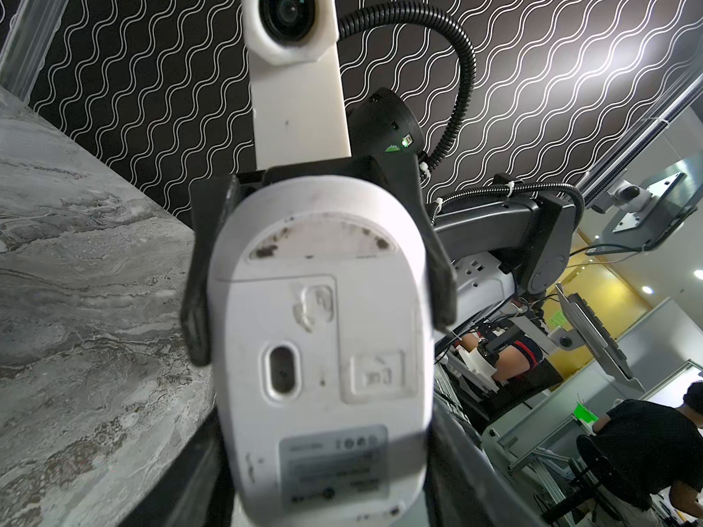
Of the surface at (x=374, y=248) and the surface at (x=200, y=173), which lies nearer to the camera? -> surface at (x=374, y=248)
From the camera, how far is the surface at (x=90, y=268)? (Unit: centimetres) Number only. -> 36.4
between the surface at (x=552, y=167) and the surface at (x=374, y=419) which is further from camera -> surface at (x=552, y=167)
